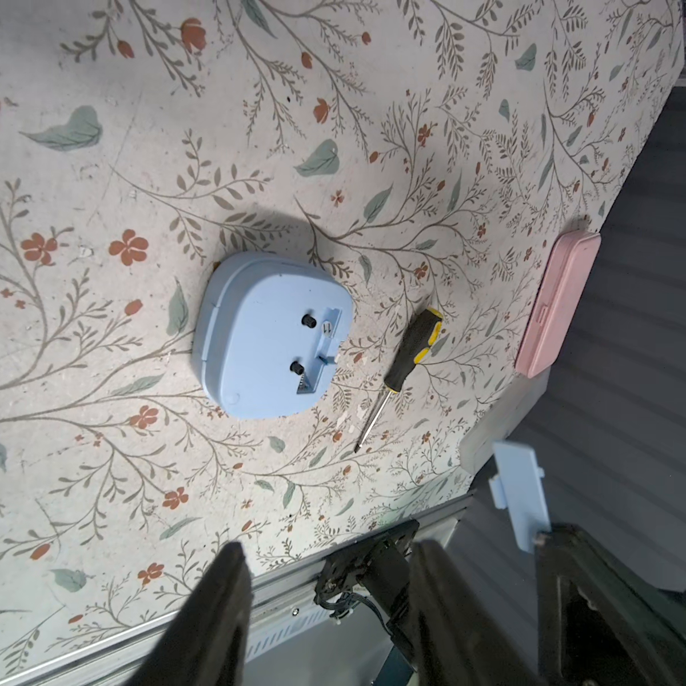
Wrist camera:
the light-blue rounded-square plastic alarm clock lateral side vs the fingertips ... Left
Euclidean distance to the screwdriver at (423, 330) from fingertips ... 10.9 inches
fingertip approach distance the light-blue rounded-square plastic alarm clock ... 5.2 inches
